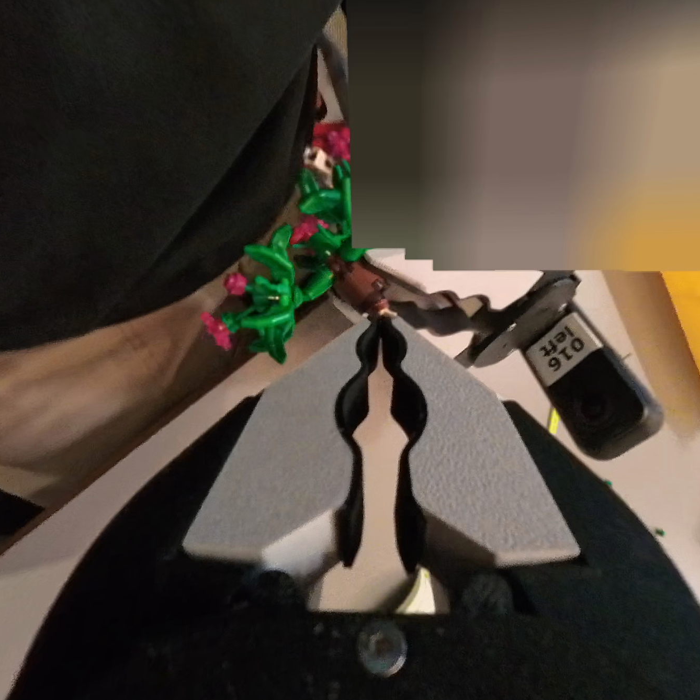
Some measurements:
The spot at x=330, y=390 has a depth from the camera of ten centimetres.
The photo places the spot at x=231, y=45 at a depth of sixteen centimetres.
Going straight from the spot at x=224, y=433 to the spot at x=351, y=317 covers twenty-one centimetres.
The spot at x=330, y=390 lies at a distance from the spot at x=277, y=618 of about five centimetres.
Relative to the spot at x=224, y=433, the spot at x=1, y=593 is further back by fourteen centimetres.
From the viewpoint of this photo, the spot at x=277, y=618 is five centimetres away.
